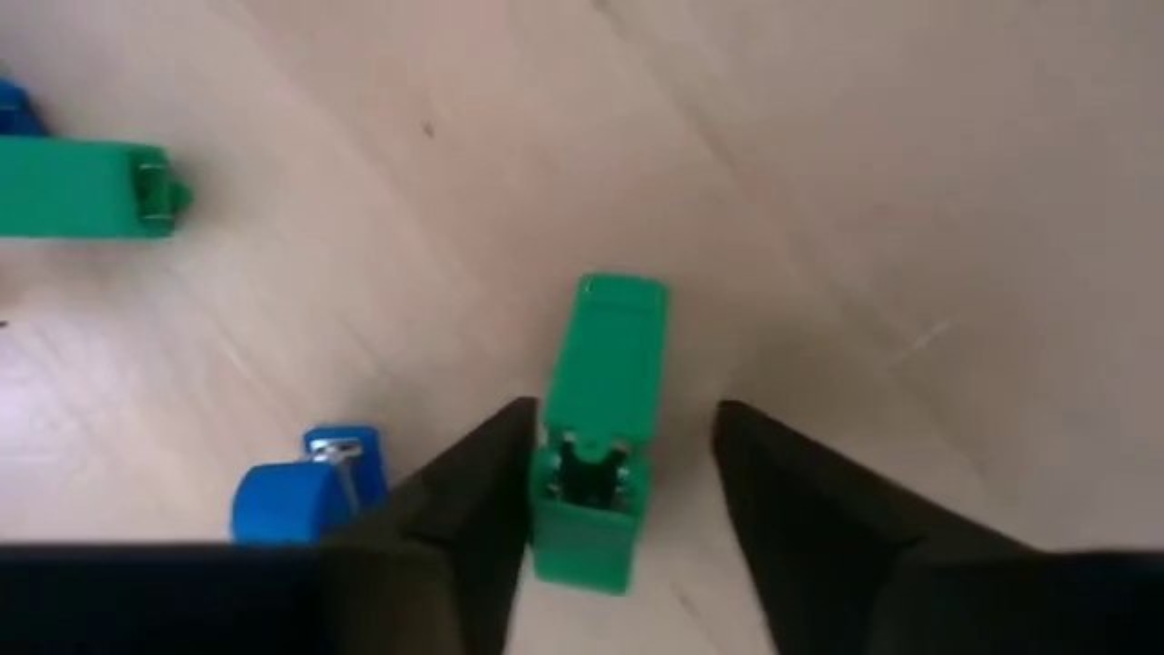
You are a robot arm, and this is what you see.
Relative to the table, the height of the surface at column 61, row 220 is 0.7 inches.
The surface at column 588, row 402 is 0.9 inches above the table.
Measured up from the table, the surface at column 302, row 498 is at 0.9 inches.
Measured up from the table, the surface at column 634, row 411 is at 0.9 inches.
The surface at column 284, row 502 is 0.9 inches above the table.
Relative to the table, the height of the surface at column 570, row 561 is 0.9 inches.
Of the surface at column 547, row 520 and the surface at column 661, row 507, the surface at column 547, row 520 is higher.
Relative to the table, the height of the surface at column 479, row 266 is 0.0 inches.
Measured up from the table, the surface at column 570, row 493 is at 1.0 inches.
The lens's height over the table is 4.2 inches.
